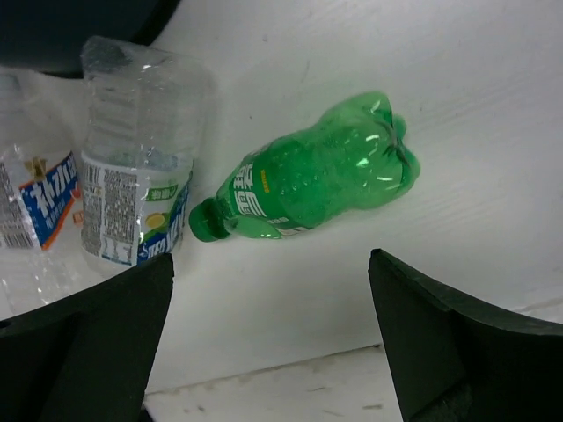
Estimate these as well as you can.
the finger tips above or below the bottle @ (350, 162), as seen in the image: Below.
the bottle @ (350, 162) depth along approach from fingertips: 5 cm.
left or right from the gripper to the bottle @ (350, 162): Right.
